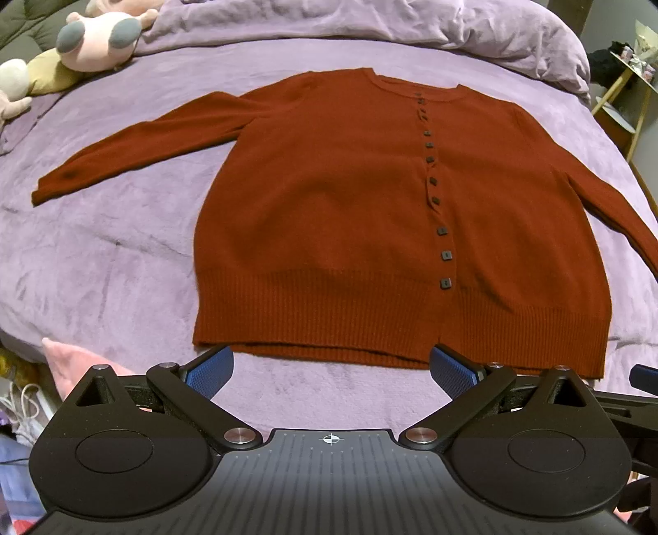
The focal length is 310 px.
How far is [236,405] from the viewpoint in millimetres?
231

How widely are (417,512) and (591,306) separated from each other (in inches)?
14.05

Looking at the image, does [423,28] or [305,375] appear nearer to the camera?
[305,375]

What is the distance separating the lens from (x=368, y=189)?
0.32 metres

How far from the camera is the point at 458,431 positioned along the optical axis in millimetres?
62

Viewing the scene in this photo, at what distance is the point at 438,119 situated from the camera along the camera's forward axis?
0.41 m

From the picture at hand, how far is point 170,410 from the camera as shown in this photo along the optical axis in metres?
0.07

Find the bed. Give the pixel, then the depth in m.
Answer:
[103, 255], 0.288 m

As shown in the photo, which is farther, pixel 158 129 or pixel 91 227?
pixel 158 129

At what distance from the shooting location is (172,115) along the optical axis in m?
0.41

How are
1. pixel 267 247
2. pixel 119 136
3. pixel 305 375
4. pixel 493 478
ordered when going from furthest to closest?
pixel 119 136
pixel 267 247
pixel 305 375
pixel 493 478

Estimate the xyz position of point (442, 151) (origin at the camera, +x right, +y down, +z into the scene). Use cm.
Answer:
(14.8, -16.0, 36.5)

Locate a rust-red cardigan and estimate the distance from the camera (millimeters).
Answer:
[350, 214], 301 millimeters

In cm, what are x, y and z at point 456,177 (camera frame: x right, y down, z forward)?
(15.4, -11.5, 34.0)

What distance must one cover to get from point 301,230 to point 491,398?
243 mm

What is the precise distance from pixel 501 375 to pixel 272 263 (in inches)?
8.88

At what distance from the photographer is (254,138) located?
14.18 inches

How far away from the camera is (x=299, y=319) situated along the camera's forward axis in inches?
10.21

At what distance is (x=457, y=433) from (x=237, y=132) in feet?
1.39
